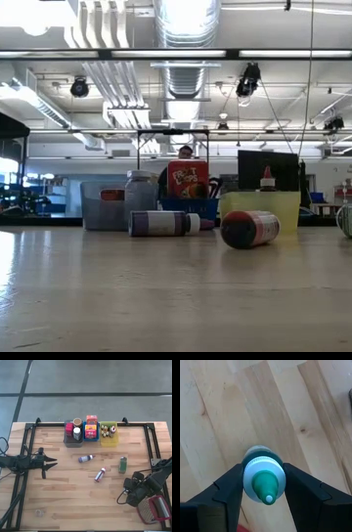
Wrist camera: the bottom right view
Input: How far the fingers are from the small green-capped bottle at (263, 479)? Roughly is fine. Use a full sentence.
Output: Distance from the claw tips to the small green-capped bottle at (263, 479) is estimated at 22 millimeters.
